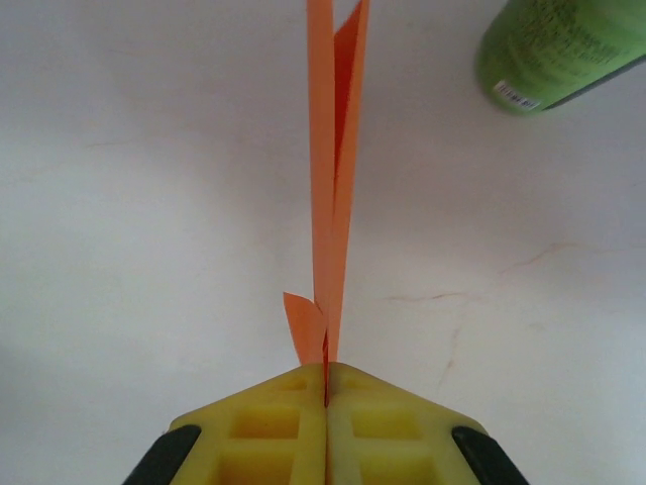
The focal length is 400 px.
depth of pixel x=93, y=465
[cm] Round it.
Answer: 21 cm
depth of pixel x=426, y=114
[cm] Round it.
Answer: 19 cm
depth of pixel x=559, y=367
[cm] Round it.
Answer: 19 cm
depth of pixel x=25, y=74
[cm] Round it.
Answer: 20 cm
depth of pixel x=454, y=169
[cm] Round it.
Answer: 19 cm
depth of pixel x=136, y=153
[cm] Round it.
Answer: 20 cm
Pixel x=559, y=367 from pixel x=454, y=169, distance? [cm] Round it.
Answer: 11 cm
